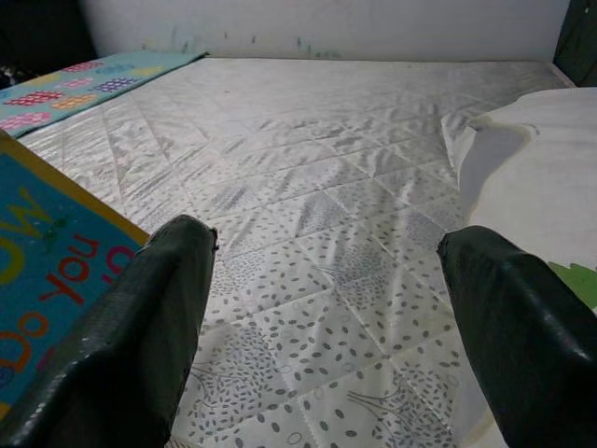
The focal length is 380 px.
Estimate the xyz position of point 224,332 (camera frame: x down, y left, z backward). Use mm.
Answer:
(112, 73, -381)

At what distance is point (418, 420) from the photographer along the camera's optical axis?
0.302m

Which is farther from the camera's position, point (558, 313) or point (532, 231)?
point (532, 231)

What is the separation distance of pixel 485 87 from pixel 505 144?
0.687 m

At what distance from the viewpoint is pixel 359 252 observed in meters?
0.478

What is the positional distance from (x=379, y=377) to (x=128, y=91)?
3.856ft

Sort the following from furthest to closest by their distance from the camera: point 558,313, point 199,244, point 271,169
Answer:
point 271,169, point 199,244, point 558,313

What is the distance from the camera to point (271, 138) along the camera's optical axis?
79.6cm

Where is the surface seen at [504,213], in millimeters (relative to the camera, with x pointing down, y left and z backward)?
(-6, -182, -335)

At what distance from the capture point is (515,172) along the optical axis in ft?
1.193

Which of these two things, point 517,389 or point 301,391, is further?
point 301,391

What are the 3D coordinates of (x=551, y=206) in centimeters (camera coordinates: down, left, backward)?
(-1.1, -20.2, -30.2)

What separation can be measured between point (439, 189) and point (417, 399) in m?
0.365

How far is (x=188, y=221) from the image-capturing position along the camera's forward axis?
0.093 meters

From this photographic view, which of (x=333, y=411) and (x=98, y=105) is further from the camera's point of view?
(x=98, y=105)

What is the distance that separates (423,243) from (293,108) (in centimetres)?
58.0

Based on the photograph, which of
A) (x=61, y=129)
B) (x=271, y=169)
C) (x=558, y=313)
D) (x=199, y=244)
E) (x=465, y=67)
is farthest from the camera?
(x=465, y=67)

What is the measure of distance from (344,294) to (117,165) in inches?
21.24

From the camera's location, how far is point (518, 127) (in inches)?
16.95

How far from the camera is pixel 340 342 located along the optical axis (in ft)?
1.201

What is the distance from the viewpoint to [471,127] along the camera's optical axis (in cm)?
55.6

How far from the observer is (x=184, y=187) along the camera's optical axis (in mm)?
641

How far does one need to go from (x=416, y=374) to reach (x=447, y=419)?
4.2cm
